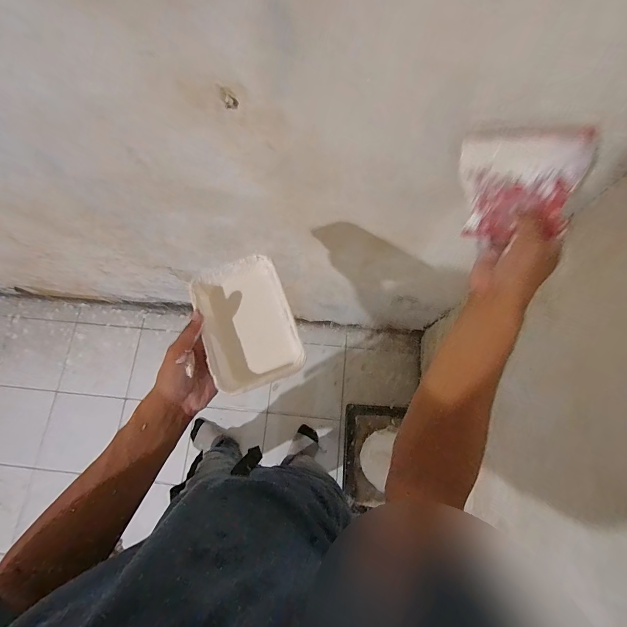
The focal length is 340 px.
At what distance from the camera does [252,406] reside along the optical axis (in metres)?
1.412

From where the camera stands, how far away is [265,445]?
4.520 feet

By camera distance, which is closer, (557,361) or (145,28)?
(145,28)

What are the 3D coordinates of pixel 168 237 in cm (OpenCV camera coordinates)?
(-34.3, -17.9, 79.8)

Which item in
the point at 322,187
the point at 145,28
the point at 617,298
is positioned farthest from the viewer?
the point at 322,187

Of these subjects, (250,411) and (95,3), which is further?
(250,411)

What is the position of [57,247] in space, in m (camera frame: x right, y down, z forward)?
(-0.752, -0.195, 0.990)

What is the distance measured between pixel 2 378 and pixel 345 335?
62.19 inches

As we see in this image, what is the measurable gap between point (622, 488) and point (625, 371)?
0.152 m

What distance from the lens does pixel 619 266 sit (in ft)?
1.435

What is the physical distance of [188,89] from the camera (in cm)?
41.7

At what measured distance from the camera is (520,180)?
38.0 centimetres

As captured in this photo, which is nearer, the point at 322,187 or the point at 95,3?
the point at 95,3

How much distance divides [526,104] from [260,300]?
392 mm

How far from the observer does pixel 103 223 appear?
31.35 inches

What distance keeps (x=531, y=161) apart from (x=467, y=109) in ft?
0.308

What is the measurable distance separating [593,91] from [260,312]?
17.78 inches

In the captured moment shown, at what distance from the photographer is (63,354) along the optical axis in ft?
4.994

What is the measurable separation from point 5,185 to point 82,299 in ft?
2.869

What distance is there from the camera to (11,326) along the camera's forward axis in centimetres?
151.9

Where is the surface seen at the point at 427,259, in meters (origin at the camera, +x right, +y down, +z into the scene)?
(0.263, -0.124, 0.776)

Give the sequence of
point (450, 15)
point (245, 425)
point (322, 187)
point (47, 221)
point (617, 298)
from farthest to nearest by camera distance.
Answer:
1. point (245, 425)
2. point (47, 221)
3. point (322, 187)
4. point (617, 298)
5. point (450, 15)

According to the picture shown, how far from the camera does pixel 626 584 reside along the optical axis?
0.414 m
